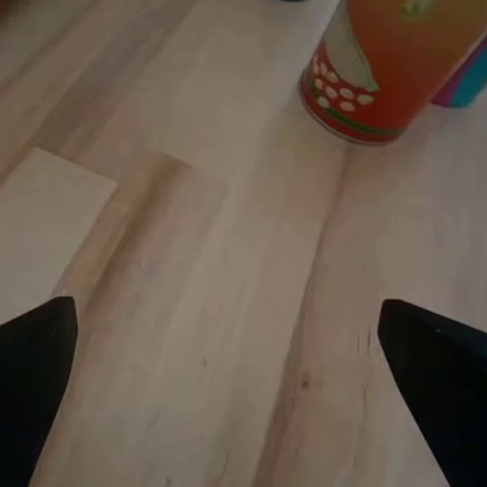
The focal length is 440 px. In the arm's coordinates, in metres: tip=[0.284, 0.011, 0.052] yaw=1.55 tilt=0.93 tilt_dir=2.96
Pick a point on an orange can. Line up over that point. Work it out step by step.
Orange can: at (397, 65)
Spot straight below the gripper: (190, 387)
Gap right in the picture ≈ 0.077 m
Gap up in the picture ≈ 0.120 m
Picture right, in the arm's axes = (cos(yaw), sin(yaw)) = (cos(1.55), sin(1.55)) = (0.021, 1.000)
Picture up, in the arm's axes = (-sin(yaw), cos(yaw)) = (-1.000, 0.021)
Move = gap right × picture right + gap up × picture up = 0.077 × (0.021, 1.000) + 0.120 × (-1.000, 0.021) = (-0.118, 0.080) m
Goal = tip + move = (0.284, 0.011) + (-0.118, 0.080) = (0.166, 0.091) m
Distance to move = √((-0.118)² + 0.080²) = 0.143 m
Lined up before moving (within 0.02 m)? 0.143 ≥ 0.02, so no
